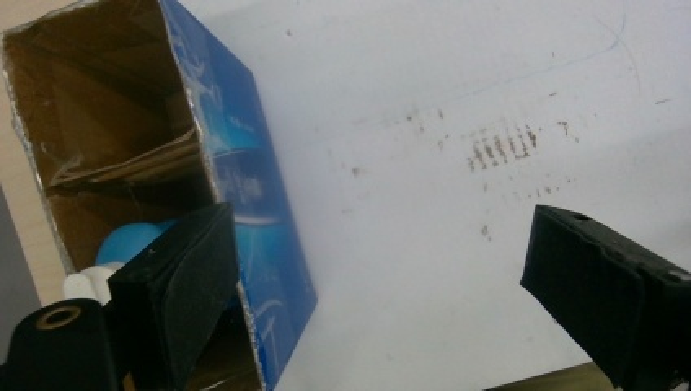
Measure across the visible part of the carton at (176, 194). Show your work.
Real span ≈ 17.7 cm
Edge pixels: (56, 235), (276, 162)
Span in the image = √((276 - 56)² + (235 - 162)²) = 232 px
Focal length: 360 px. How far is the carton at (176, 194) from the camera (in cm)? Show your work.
Distance = focal length × real span / span in the image = 360 × 17.7 / 232 = 27.5 cm
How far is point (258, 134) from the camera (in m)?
0.315
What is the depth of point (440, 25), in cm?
35.1
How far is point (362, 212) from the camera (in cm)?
36.2
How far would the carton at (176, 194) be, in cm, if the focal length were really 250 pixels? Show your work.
Distance = focal length × real span / span in the image = 250 × 17.7 / 232 = 19.1 cm
